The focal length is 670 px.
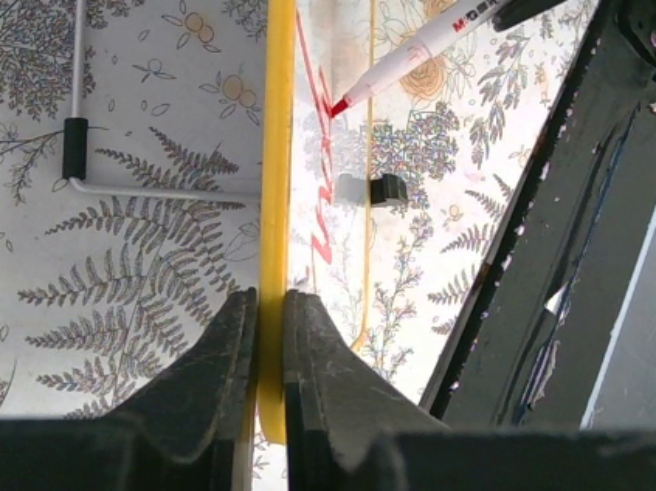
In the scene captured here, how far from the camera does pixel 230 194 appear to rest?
0.330m

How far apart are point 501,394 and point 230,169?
0.235m

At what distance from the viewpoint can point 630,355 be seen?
0.514m

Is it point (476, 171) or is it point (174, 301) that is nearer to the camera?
point (174, 301)

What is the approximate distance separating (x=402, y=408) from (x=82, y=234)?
0.240 meters

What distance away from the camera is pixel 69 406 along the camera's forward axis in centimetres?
28.7

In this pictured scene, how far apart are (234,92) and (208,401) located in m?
0.271

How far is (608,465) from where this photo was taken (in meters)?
0.034

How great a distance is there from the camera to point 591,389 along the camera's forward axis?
486 millimetres

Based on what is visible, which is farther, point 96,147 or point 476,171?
point 476,171

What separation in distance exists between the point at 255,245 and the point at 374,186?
0.227ft

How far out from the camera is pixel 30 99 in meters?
0.278

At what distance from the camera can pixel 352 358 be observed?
101 mm

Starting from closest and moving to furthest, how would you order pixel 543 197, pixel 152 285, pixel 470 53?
pixel 152 285 → pixel 470 53 → pixel 543 197

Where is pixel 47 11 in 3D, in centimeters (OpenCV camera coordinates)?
(-12.4, -10.3, 28.2)

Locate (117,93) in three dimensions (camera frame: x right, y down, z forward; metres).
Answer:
(-0.097, -0.070, 0.299)

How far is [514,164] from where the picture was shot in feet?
1.476

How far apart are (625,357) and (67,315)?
1.333ft

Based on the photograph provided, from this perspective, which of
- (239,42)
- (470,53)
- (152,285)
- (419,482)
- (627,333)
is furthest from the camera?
(627,333)

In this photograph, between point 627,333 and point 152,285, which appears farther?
point 627,333

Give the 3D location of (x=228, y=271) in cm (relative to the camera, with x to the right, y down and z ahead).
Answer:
(-5.0, 1.3, 33.0)

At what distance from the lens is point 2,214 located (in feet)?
0.892

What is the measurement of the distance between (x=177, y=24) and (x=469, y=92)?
0.197m
